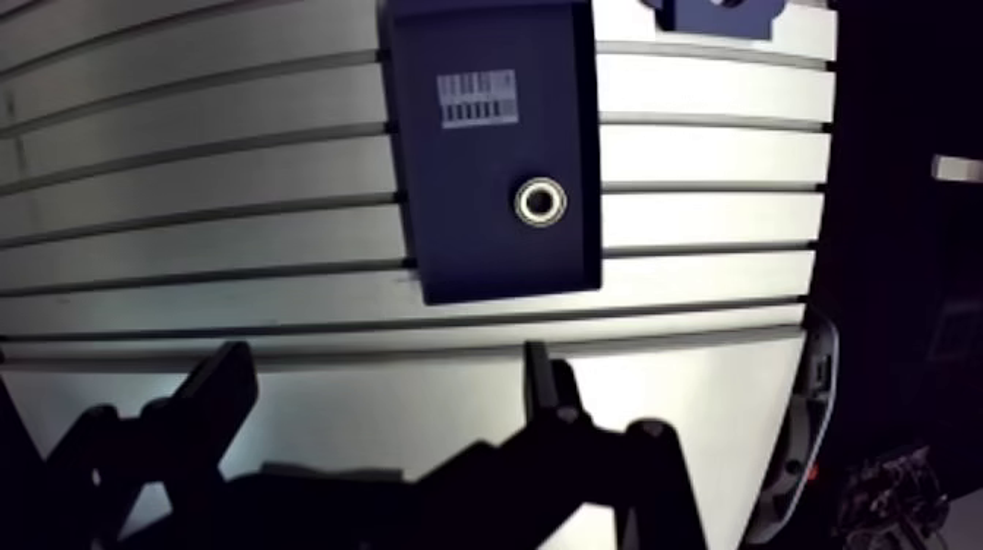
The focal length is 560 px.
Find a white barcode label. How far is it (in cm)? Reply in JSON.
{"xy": [479, 94], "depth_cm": 35.1}
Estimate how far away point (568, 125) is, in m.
0.363
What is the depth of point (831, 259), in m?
1.474
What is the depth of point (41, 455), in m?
0.466
